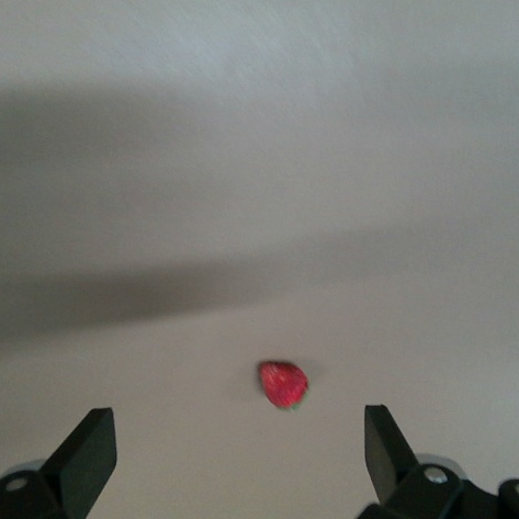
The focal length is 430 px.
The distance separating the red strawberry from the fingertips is 14 cm.
